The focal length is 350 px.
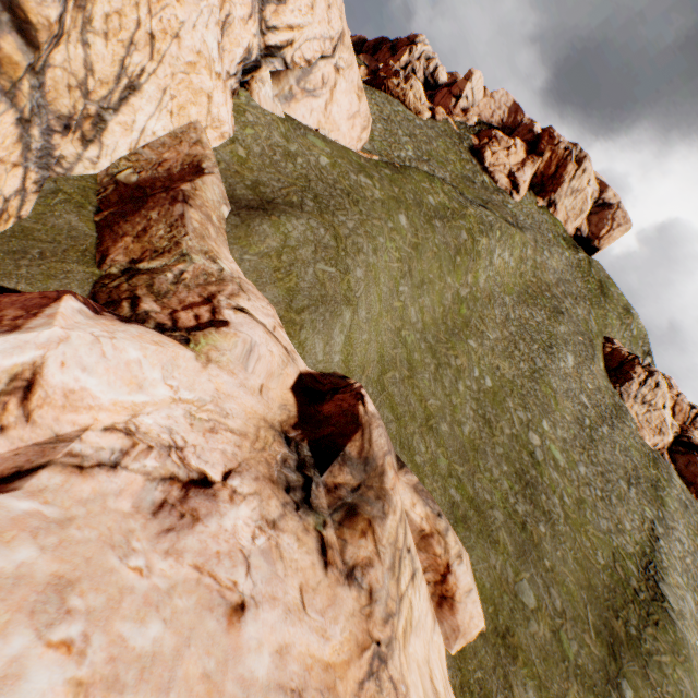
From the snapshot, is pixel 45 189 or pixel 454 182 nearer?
pixel 45 189

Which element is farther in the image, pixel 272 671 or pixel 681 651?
pixel 681 651

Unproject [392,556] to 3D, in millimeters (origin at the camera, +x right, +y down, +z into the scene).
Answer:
(1307, 6302, 10586)

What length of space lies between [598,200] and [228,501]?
3313 inches

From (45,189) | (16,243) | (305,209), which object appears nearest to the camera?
(16,243)

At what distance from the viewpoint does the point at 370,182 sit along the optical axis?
2550cm

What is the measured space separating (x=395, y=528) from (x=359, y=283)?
12389mm

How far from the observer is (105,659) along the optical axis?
4.22 meters

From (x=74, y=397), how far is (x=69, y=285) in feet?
19.8

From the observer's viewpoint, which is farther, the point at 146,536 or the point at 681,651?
the point at 681,651

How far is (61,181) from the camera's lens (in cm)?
1306

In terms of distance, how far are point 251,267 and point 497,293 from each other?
96.6ft

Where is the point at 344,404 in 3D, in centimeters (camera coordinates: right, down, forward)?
(-19, 212, 1346)

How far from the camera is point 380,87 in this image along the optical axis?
5459 centimetres

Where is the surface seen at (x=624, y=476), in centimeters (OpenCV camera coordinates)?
(2648, 1222, 3356)

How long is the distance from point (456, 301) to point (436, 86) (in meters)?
67.6

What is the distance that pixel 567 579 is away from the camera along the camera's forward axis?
65.5ft

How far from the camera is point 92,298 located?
36.1 ft

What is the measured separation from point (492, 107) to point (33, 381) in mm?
86063

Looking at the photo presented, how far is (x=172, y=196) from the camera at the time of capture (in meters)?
13.1

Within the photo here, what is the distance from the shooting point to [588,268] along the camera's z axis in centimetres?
6269

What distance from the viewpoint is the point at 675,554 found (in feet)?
97.7

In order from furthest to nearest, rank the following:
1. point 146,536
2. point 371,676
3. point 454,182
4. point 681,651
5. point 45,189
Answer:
point 454,182 → point 681,651 → point 45,189 → point 371,676 → point 146,536
